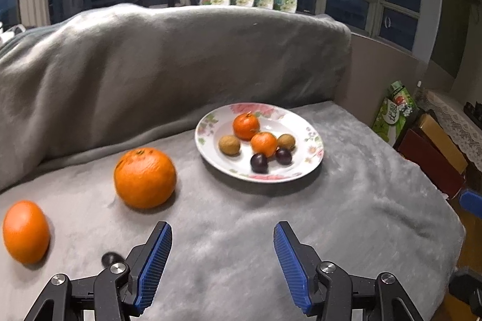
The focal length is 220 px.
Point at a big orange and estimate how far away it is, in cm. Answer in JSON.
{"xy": [144, 173], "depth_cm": 20.5}
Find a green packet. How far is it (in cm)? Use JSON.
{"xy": [389, 121], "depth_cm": 59.1}
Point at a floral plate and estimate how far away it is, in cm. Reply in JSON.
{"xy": [275, 119], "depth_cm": 34.0}
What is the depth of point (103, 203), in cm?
23.2
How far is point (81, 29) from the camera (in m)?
0.185
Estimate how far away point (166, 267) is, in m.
0.185
